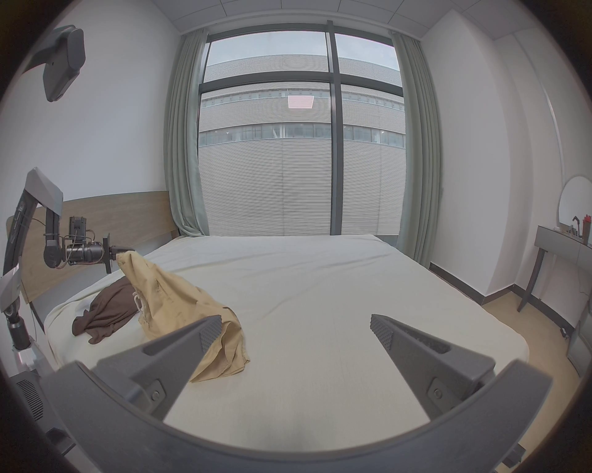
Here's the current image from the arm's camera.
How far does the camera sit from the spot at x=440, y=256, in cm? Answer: 128.2 centimetres
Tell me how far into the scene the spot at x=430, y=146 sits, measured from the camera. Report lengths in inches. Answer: 44.4 inches
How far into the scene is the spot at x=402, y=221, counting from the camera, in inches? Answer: 55.2 inches
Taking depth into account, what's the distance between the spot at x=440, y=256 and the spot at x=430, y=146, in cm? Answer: 109.9 centimetres
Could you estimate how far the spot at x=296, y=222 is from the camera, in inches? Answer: 62.1 inches
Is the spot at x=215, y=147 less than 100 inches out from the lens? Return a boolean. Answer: True
